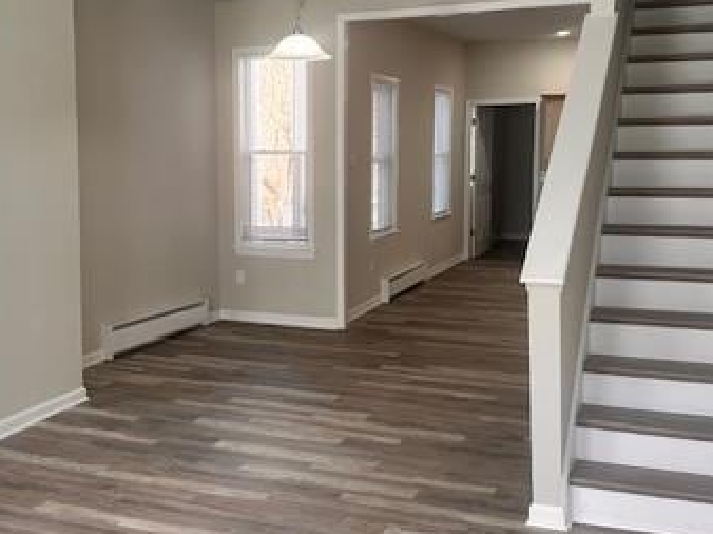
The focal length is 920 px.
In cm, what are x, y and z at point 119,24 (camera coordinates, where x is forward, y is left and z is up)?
(594, 156, 160)

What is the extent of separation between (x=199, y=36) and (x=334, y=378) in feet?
9.71

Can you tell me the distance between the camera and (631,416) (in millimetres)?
3755

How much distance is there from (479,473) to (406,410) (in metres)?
0.97

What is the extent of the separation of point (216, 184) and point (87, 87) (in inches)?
71.4

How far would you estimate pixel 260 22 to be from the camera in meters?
7.04

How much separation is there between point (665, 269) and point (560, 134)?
95 cm

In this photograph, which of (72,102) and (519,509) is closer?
(519,509)

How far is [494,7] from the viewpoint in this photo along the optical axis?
6.44 meters

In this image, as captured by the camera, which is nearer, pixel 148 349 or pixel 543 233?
pixel 543 233

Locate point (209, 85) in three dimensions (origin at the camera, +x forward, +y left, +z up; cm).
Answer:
(717, 116, 143)

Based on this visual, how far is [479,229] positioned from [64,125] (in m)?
7.37

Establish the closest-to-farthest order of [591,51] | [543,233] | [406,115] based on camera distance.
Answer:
[543,233] → [591,51] → [406,115]

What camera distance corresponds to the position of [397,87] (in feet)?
27.5

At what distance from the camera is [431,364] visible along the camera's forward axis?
605 centimetres

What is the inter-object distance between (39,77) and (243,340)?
2745 mm

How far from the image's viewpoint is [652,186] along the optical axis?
479 centimetres

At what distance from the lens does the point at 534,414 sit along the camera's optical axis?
344 centimetres

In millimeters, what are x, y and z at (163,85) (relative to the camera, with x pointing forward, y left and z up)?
(6523, 1389, 1305)

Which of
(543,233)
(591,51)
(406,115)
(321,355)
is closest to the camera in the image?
(543,233)

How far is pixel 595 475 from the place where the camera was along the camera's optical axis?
11.8 feet

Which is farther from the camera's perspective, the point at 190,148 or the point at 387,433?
the point at 190,148

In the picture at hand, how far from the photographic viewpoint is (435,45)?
9508 millimetres
